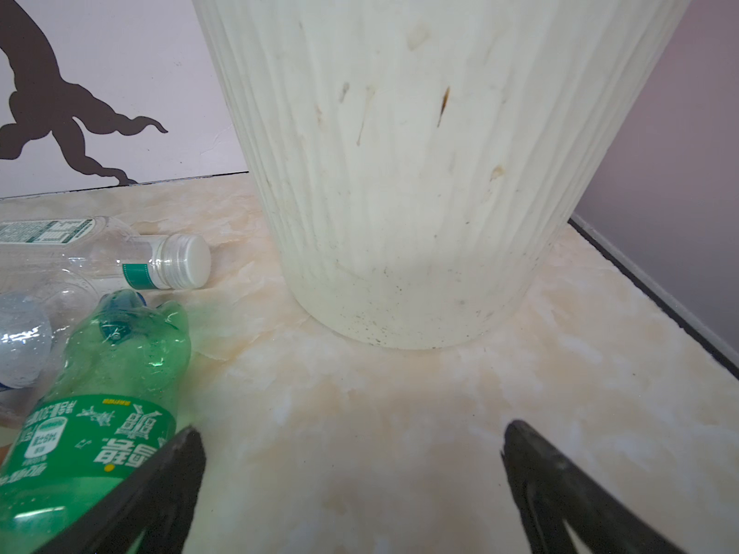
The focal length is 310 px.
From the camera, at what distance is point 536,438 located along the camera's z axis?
0.085m

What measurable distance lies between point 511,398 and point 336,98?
0.600 ft

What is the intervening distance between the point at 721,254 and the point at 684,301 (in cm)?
5.0

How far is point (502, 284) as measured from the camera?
18.4 cm

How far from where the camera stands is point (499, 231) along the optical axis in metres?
0.149

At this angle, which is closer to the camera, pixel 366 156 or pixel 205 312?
pixel 366 156

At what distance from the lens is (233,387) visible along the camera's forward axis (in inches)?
7.78

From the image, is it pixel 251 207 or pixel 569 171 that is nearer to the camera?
pixel 569 171

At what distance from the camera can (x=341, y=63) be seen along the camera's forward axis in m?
0.099

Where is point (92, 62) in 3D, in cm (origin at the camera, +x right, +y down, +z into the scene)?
(-33.0, -24.0, 34.0)

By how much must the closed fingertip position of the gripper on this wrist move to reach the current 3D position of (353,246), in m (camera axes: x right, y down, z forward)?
(-0.002, -0.061, 0.061)

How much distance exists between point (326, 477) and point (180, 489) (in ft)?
0.320

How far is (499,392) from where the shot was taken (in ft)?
0.649

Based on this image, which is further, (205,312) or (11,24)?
(11,24)

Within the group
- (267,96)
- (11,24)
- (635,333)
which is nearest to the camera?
(267,96)

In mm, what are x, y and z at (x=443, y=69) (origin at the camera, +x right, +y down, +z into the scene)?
(23, -61, 96)

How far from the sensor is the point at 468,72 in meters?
0.097

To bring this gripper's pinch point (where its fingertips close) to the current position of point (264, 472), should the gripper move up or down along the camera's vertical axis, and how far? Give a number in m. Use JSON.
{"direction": "down", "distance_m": 0.051}

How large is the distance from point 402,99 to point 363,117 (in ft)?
0.050

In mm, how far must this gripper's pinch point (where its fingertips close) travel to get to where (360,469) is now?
87

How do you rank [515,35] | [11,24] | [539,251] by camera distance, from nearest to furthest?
[515,35] → [539,251] → [11,24]

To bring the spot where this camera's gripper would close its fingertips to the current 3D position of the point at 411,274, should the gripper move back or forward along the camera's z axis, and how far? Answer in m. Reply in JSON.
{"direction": "forward", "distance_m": 0.068}

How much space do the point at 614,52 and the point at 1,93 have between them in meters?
0.590

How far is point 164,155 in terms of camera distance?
41.1cm

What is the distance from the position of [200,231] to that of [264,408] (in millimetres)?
203

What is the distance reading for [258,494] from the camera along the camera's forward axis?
0.526 feet

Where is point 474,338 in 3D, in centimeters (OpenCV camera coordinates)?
(7.3, 4.0, 22.4)
